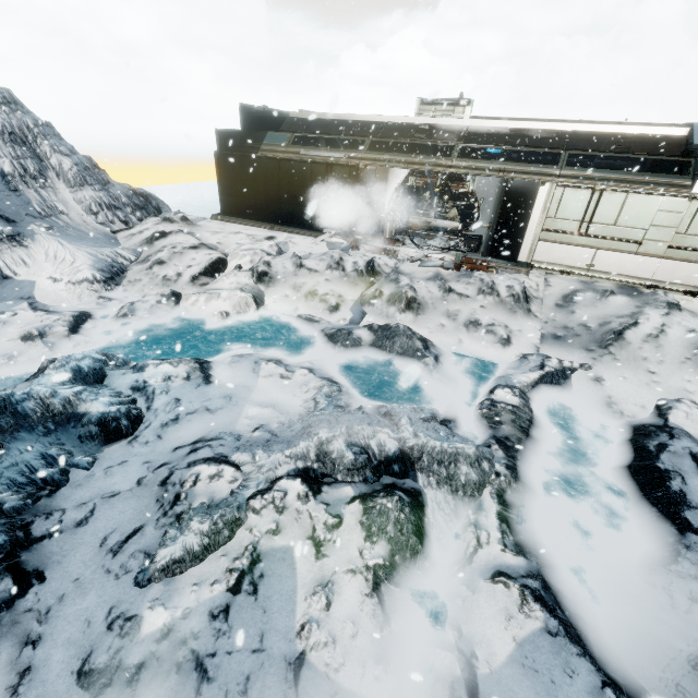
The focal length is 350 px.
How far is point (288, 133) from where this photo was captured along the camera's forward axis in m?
15.5

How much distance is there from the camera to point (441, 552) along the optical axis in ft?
15.8

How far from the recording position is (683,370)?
824 centimetres

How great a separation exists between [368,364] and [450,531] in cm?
450

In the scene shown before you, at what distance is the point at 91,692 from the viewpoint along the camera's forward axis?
3250mm

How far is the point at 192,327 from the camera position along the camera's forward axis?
9977 millimetres

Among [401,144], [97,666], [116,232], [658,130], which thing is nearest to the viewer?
[97,666]

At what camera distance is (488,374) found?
8.77 metres

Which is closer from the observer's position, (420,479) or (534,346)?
(420,479)

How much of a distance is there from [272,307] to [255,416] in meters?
5.01

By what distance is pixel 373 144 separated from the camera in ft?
63.9

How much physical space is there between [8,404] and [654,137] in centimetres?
1883

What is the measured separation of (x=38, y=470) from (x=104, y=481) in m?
0.87

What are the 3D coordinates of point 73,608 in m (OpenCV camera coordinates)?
(-2.98, 2.80, 3.77)

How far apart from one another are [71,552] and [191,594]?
1.71 m

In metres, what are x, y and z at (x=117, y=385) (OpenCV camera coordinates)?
(-4.60, 0.73, 6.93)

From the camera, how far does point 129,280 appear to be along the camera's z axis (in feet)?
38.3

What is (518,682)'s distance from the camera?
3523mm

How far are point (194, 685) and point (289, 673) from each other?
897mm

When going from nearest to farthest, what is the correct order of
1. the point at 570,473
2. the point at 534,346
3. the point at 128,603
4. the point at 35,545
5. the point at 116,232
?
the point at 128,603
the point at 35,545
the point at 570,473
the point at 534,346
the point at 116,232

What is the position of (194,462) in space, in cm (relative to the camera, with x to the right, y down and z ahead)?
(-234, 173, 529)

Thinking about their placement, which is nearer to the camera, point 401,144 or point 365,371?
point 365,371
